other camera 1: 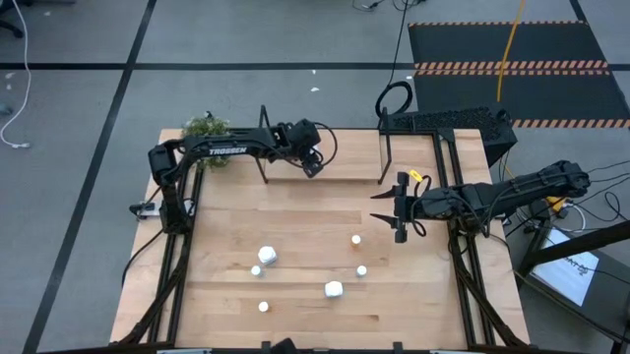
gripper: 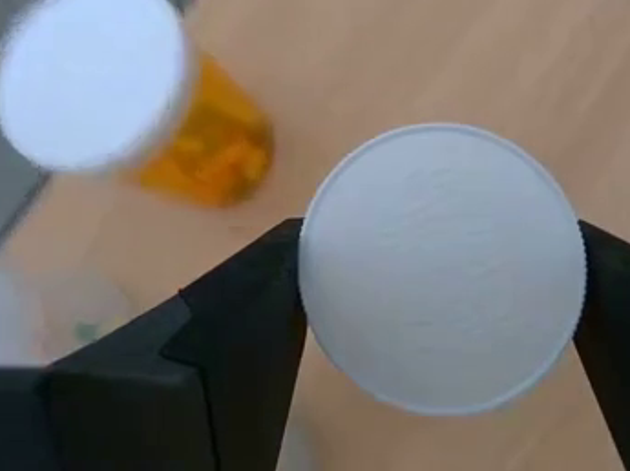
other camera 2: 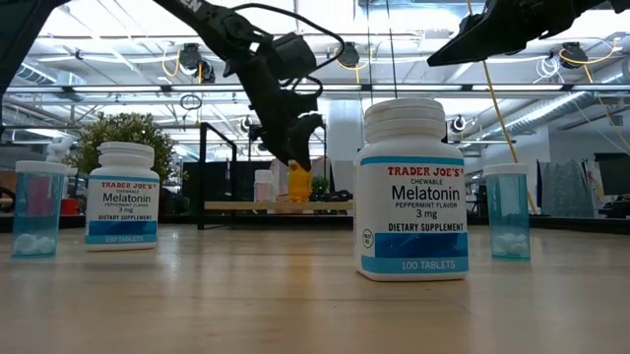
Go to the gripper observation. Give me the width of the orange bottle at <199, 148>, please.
0.035m
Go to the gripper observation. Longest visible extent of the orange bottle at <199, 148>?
0.072m
